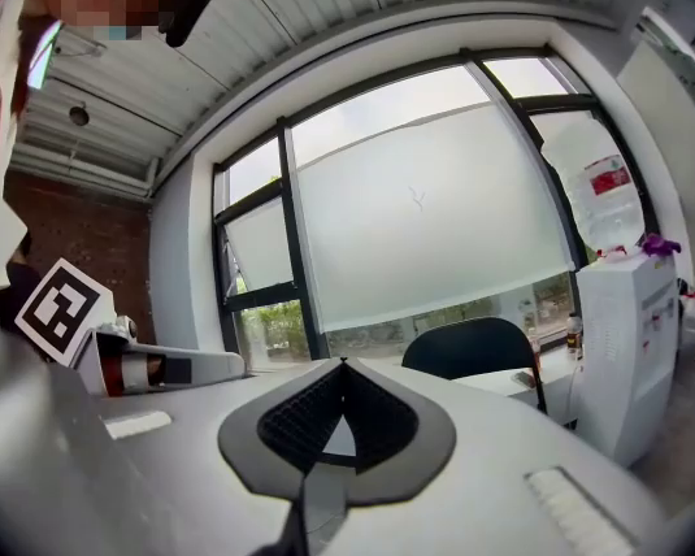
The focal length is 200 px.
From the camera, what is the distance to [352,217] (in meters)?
1.23

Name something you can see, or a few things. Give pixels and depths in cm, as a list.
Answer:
- chair (476, 346): 55.7 cm

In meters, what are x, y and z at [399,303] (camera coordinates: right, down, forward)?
(0.303, 0.150, 1.127)

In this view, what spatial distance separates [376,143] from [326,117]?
21.59 inches

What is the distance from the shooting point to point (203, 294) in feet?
4.66

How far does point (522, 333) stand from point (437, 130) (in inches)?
49.00

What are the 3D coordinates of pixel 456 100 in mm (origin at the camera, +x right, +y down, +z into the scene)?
(755, -1211, 940)

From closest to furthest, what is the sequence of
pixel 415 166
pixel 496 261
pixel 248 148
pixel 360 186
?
1. pixel 496 261
2. pixel 415 166
3. pixel 360 186
4. pixel 248 148

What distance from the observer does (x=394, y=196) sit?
1.13 m

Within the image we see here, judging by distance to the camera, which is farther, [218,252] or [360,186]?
[218,252]

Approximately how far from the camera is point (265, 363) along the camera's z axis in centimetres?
157.6

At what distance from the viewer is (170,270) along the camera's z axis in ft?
4.86

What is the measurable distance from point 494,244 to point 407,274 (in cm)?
52.6

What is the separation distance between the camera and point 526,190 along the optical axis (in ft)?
2.74

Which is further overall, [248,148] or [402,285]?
[248,148]

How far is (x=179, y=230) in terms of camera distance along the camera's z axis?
1427 mm

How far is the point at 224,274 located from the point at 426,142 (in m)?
1.89

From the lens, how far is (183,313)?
4.505ft
